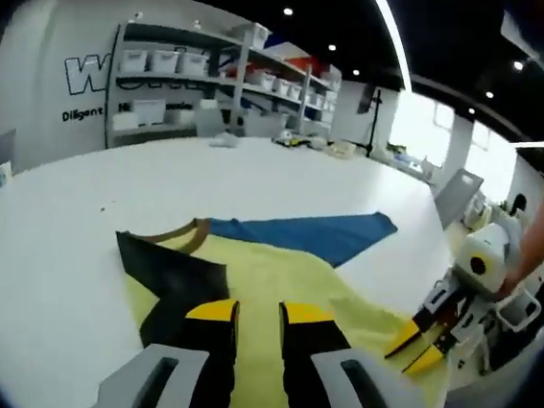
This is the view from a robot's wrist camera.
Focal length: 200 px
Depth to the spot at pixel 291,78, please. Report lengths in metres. I'd estimate 3.52 m.
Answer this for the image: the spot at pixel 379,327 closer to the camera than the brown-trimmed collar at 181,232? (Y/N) Y
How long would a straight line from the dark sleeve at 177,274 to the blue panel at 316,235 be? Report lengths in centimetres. About 24 cm.
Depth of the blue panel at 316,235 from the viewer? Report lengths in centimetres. That's 35 cm.
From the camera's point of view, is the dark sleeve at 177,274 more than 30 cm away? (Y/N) N
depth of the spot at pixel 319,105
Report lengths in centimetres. It's about 386 cm away.
